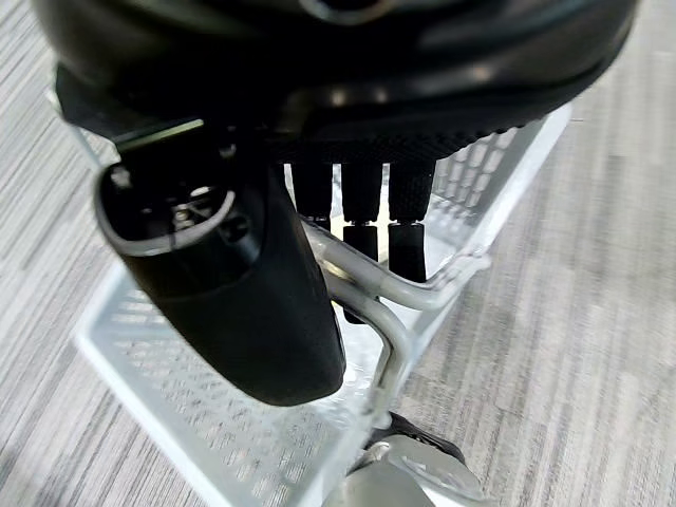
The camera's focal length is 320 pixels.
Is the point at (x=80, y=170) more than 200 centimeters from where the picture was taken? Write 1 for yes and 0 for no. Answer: 0
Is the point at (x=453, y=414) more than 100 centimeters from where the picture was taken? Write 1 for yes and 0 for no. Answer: 0
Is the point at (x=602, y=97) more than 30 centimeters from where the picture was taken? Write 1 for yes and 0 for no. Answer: 1
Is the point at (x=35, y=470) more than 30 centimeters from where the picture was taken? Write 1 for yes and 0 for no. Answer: 1
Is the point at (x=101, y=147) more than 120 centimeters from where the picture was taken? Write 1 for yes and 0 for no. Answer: 0
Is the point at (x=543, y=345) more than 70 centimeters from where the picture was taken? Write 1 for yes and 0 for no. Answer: 0
